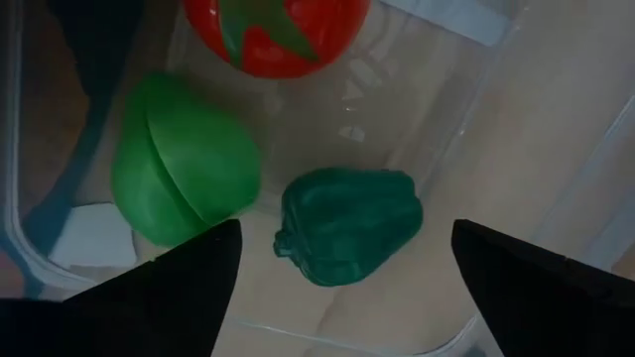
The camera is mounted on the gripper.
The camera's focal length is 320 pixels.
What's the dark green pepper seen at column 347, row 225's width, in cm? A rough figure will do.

Approx. 5 cm

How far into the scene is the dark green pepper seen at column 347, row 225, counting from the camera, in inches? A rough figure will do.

Approx. 5 in

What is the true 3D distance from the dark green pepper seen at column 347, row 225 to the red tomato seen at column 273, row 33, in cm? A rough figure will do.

Approx. 7 cm

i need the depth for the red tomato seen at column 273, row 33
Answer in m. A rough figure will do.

Approx. 0.08 m

